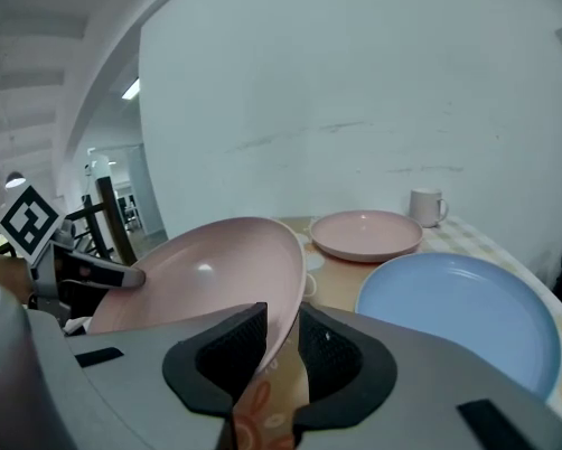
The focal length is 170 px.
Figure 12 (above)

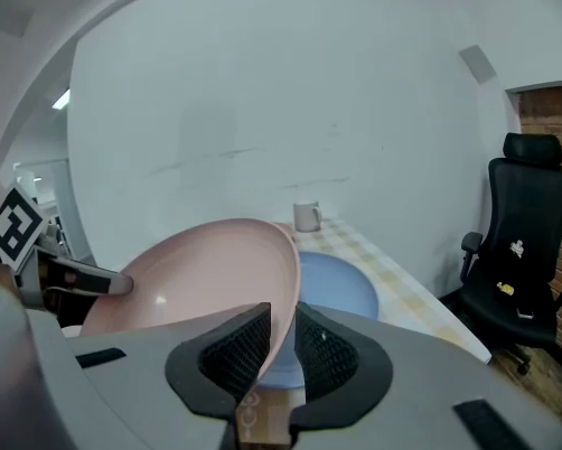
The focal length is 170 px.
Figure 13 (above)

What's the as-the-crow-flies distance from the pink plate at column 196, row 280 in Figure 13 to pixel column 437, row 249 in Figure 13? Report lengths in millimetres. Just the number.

1094

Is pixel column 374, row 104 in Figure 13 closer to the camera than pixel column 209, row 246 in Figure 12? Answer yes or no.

no

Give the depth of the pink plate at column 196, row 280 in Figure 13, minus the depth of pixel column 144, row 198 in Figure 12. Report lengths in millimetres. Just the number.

-3399

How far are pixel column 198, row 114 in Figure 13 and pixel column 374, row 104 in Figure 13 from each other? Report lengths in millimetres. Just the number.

676

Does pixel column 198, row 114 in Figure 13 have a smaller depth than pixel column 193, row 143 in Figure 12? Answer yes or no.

yes

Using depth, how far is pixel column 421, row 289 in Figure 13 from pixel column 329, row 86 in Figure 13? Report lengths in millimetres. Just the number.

685

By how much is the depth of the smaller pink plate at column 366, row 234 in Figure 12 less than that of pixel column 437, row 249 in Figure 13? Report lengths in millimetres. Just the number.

342

